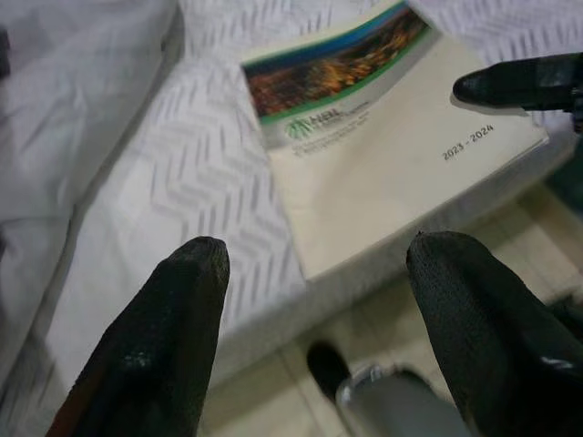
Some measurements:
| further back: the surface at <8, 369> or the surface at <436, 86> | the surface at <436, 86> |
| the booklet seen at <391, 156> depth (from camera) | 0.360 m |
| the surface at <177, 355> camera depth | 0.062 m |
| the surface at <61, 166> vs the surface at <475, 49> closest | the surface at <61, 166> |
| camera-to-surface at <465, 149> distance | 0.358 m |
